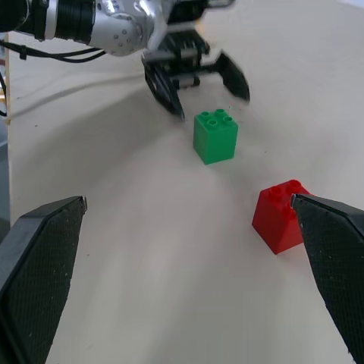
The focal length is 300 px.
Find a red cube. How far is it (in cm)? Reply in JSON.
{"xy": [283, 216], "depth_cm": 18.9}
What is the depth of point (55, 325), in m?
0.07
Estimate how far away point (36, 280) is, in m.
0.07
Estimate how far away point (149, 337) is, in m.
0.17
